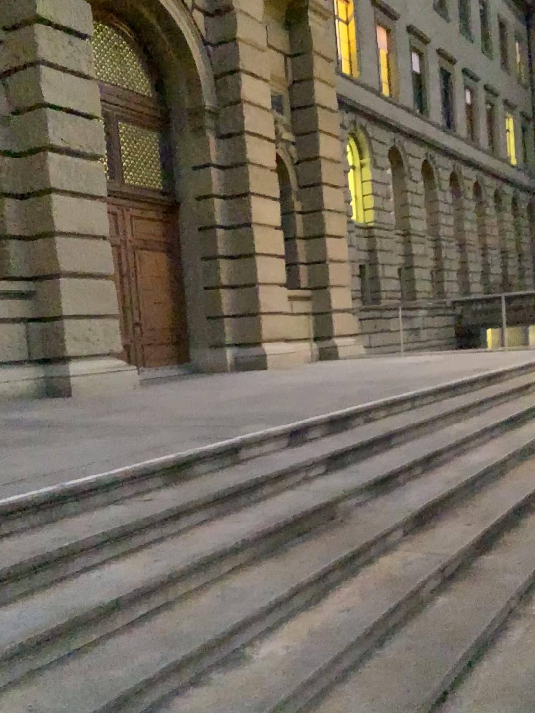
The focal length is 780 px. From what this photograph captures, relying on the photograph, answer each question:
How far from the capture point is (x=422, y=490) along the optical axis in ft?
14.4

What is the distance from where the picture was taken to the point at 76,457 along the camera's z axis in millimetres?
4053

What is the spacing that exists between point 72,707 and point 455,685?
1464 mm

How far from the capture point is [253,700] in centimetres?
245

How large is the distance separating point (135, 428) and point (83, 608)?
2117 mm

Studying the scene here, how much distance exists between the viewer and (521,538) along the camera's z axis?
4453 mm

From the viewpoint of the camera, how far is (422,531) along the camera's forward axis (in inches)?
164

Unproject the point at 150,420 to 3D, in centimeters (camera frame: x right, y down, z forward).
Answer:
(-74, 41, 495)

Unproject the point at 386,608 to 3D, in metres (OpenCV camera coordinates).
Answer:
(0.51, 1.08, 3.31)

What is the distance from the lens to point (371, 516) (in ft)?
13.2

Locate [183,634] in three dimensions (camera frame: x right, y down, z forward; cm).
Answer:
(-30, 98, 274)

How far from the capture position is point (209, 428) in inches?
185

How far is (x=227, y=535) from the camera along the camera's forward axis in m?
3.47

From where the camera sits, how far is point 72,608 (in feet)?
8.75
